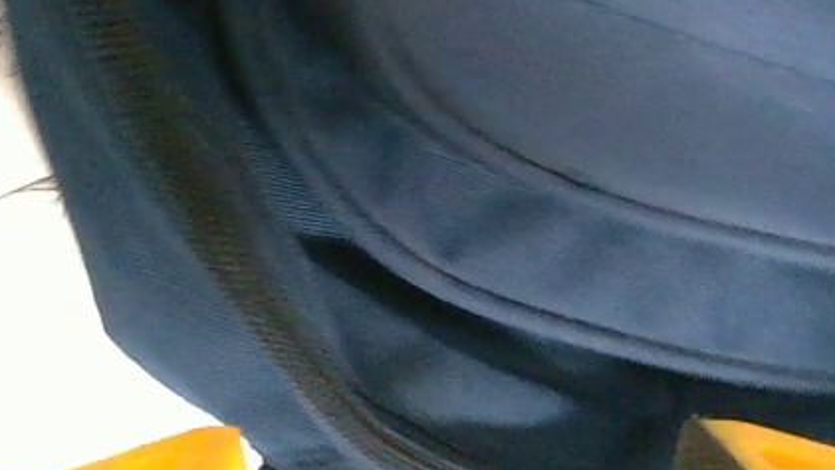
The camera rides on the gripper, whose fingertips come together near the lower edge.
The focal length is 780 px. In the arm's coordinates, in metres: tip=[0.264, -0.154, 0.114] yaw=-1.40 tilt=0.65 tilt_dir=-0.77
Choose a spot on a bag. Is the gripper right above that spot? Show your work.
Bag: at (641, 100)
Going straight down, the gripper lands at: (350, 374)
Gap right in the image ≈ 0.053 m
Gap up in the image ≈ 0.044 m
Image right, in the arm's axes = (cos(yaw), sin(yaw)) = (cos(-1.40), sin(-1.40)) = (0.170, -0.985)
Image up, in the arm's axes = (-sin(yaw), cos(yaw)) = (0.985, 0.170)
Move = gap right × image right + gap up × image up = 0.053 × (0.170, -0.985) + 0.044 × (0.985, 0.170) = (0.052, -0.045) m
Target = tip + move = (0.264, -0.154) + (0.052, -0.045) = (0.316, -0.199) m
Length of the move = √(0.052² + (-0.045)²) = 0.069 m
Lined up (within 0.02 m)? 0.069 ≥ 0.02, so no
